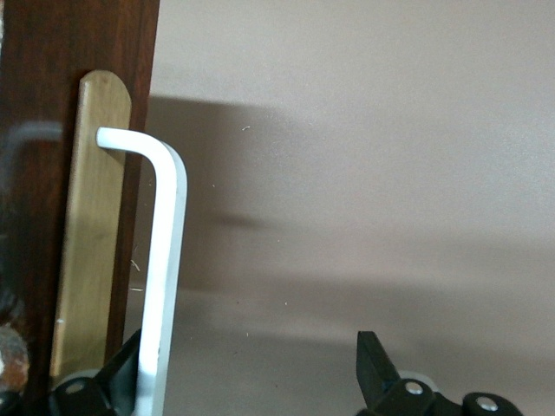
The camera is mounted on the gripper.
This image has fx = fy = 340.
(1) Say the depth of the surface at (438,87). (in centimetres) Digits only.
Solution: 27.3
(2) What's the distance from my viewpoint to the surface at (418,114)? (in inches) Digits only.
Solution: 10.8
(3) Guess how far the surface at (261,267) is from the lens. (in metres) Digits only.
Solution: 0.285
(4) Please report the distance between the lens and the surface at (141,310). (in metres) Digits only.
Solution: 0.293
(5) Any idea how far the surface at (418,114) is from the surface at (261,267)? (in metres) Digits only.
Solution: 0.182
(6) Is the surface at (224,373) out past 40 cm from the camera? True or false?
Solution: False.
